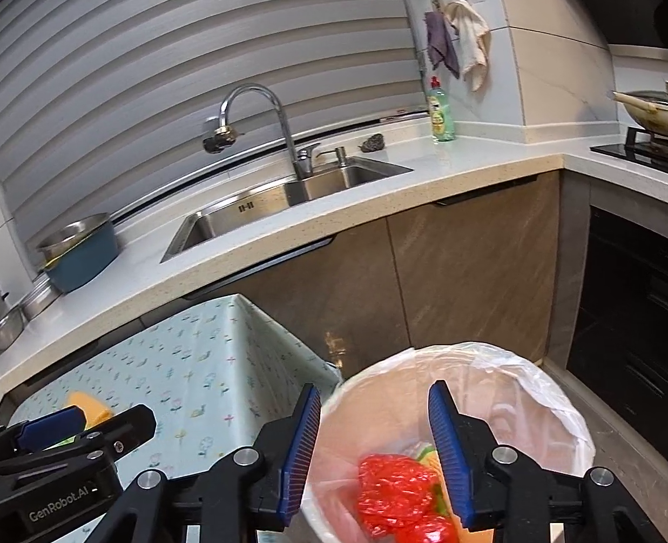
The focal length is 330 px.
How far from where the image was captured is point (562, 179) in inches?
27.39

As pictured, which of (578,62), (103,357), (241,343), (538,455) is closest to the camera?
(538,455)

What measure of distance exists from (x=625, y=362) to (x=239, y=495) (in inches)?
39.93

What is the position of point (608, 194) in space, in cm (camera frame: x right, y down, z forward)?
(62.2, -20.4, 56.9)

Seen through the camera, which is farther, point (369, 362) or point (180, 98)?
point (180, 98)

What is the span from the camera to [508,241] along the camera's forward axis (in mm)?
732

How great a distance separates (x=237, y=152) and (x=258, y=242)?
2.134 feet

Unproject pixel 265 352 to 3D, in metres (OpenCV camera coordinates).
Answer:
(-0.109, 0.123, 0.507)

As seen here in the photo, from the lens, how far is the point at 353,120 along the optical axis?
112.2 centimetres

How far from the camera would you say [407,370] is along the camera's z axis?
341 millimetres

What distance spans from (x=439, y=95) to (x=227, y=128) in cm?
64.5

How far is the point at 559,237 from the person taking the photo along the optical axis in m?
0.780

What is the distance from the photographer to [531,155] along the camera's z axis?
2.159 feet

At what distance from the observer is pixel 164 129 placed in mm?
949

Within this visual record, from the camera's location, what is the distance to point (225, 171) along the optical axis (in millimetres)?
1057

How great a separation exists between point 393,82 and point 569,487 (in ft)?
4.266
